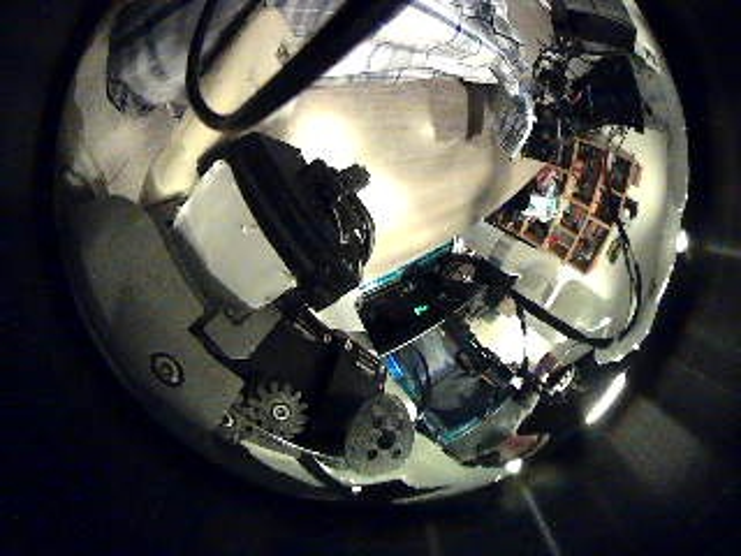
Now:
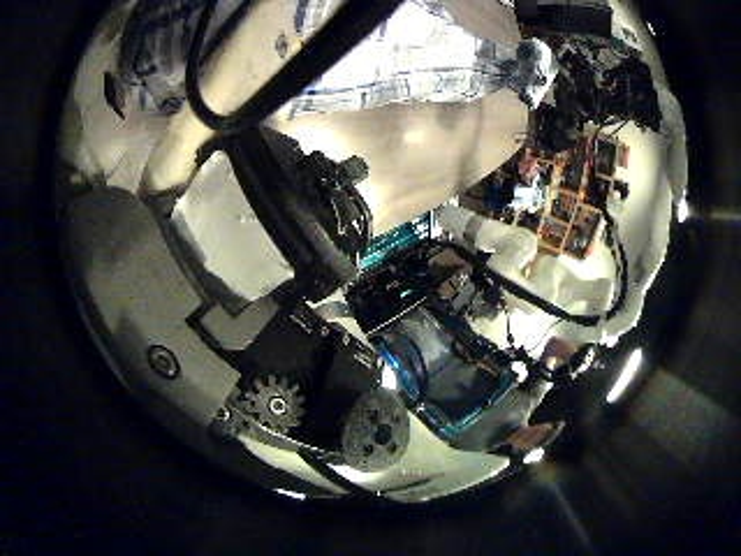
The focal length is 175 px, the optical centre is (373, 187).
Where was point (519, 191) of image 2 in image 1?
[534, 199]
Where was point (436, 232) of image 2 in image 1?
[457, 249]
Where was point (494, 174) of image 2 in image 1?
hidden
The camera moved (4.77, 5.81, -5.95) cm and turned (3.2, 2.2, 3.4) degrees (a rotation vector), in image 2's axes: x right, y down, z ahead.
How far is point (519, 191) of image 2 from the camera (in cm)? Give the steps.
In image 1: (534, 199)
Lens distortion: too large to triangulate
Estimated depth ≈ 125.0 cm
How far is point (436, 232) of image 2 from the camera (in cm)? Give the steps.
In image 1: (457, 249)
Lens distortion: too large to triangulate
Estimated depth ≈ 58.8 cm
